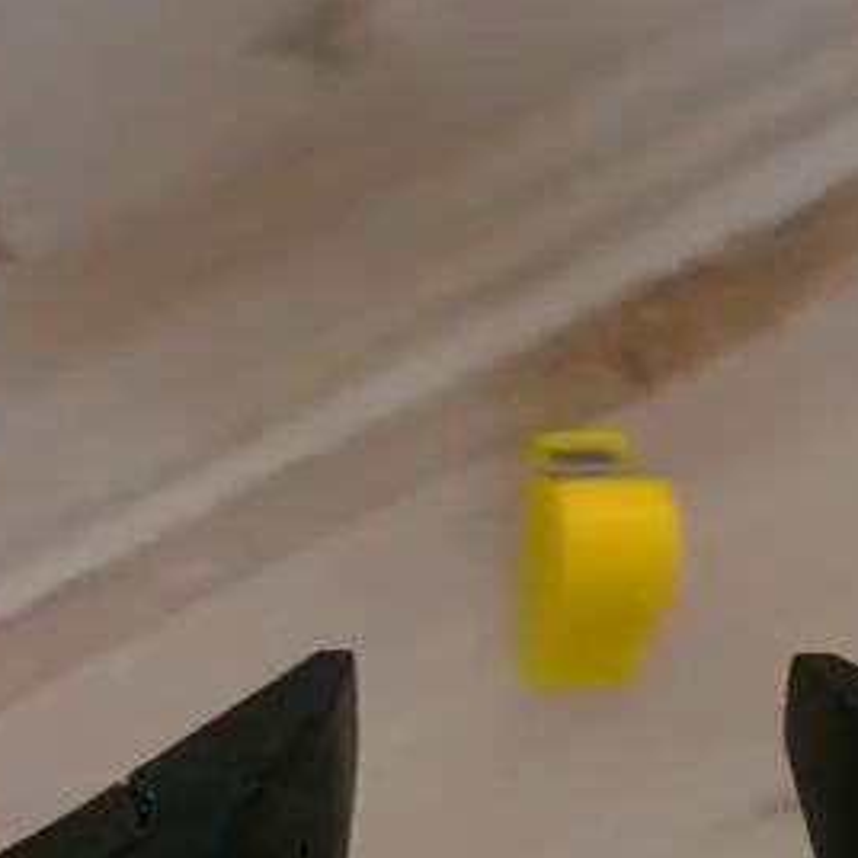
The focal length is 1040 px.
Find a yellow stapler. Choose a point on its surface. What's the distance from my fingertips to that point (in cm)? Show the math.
Where the fingertips would meet: pixel (571, 709), depth ≈ 11.0 cm
Yellow stapler: pixel (600, 507), depth ≈ 14.5 cm
Ahead = object depth - fingertip depth = 14.5 - 11.0 = 3.5 cm
Right of the fingertips ≈ 0.7 cm
Down from the fingertips ≈ -2.2 cm
Distance = sqrt(ahead^2 + right^2 + down^2) = sqrt(3.5^2 + 0.7^2 + (-2.2)^2) = 4.2 cm
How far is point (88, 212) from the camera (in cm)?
13.7
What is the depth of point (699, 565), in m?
0.179
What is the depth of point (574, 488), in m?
0.146
